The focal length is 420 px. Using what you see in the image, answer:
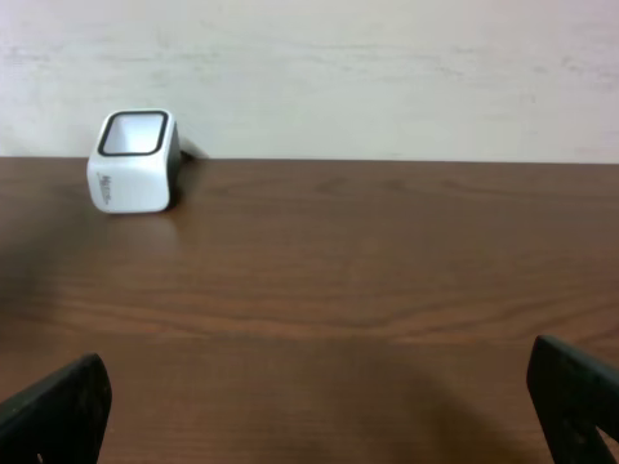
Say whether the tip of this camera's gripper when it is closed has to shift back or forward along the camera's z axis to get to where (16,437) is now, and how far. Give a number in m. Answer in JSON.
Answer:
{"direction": "back", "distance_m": 0.028}

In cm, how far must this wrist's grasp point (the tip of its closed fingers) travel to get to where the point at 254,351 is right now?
22.5

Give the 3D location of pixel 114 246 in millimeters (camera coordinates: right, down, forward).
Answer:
(-198, 15, 421)

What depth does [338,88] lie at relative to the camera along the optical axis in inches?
21.62

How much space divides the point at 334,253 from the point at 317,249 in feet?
0.059

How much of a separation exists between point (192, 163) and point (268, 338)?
355mm

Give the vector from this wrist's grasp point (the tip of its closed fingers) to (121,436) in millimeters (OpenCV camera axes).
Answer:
(-114, 91, 159)

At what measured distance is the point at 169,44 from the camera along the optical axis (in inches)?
20.75

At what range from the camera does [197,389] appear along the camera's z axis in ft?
0.922

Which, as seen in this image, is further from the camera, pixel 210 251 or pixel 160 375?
pixel 210 251

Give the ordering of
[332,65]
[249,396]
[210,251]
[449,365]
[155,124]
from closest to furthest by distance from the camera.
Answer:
[249,396], [449,365], [210,251], [155,124], [332,65]

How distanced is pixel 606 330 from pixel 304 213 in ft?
0.983

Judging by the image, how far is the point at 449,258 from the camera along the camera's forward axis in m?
0.407

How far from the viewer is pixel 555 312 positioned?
1.129 ft

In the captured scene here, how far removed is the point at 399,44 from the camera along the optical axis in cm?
51.7

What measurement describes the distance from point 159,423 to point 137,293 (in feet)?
0.440

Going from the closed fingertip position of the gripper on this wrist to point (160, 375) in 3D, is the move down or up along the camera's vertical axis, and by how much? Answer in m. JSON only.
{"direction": "down", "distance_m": 0.066}

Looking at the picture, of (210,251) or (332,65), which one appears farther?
(332,65)

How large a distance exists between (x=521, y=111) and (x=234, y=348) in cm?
48.7

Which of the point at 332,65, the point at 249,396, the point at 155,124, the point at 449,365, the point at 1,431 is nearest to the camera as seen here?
the point at 1,431

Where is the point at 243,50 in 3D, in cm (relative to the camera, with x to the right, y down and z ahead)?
(-8.4, -23.0, 52.8)

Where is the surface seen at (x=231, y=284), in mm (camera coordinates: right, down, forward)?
(-70, 47, 375)

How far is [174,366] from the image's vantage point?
29.8 cm

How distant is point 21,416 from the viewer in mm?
68

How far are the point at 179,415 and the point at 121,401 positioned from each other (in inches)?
1.66

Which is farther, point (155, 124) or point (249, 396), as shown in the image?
point (155, 124)

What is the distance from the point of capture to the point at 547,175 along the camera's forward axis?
22.20 inches
